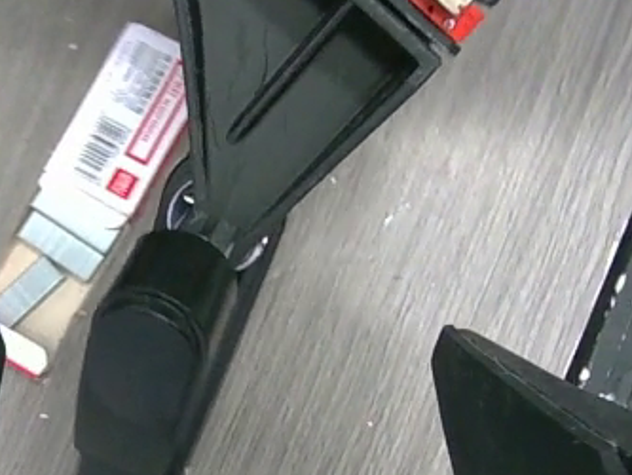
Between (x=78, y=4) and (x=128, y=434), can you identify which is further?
(x=78, y=4)

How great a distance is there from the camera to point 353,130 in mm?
184

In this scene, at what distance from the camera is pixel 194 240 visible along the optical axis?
6.60 inches

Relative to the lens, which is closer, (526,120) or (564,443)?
(564,443)

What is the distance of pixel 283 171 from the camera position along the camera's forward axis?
7.53 inches

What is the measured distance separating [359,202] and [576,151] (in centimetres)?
8.4

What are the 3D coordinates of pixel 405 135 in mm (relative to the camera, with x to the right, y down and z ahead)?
(34, -39, 295)

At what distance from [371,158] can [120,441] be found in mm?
161

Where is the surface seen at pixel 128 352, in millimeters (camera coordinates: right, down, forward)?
(-39, 24, 152)

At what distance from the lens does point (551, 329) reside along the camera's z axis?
0.286 metres

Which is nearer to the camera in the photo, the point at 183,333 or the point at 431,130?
the point at 183,333

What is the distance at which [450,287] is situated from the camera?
0.943 feet

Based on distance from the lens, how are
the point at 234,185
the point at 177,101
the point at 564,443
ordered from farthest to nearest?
the point at 177,101 → the point at 234,185 → the point at 564,443

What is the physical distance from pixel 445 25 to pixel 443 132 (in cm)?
13.6

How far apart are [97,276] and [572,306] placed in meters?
0.179

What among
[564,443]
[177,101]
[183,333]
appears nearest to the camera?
[564,443]

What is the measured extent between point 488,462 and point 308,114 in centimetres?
9.6

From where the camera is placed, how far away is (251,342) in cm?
28.3

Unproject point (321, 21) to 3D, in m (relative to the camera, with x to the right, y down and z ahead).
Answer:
(0.001, -0.050, 0.176)

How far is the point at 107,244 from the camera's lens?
0.914ft

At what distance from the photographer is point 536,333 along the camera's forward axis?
0.286 m

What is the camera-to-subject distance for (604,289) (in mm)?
289

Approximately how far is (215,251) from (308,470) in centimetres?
13.9
